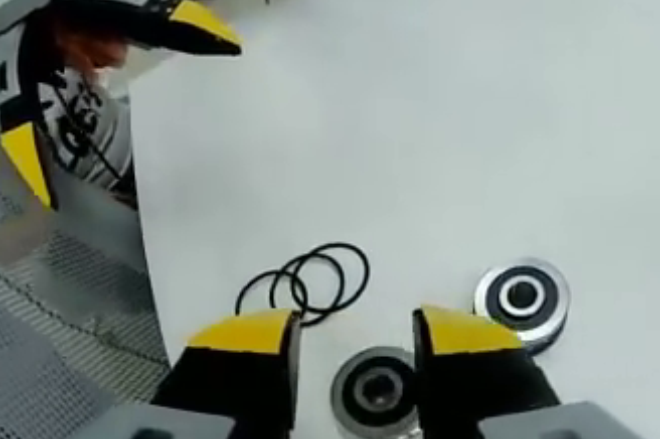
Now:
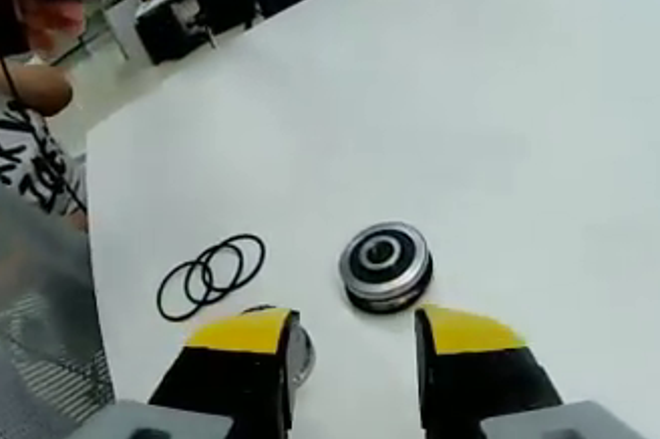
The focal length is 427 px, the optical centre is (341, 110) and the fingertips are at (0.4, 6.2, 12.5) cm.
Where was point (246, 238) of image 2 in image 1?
[341, 248]
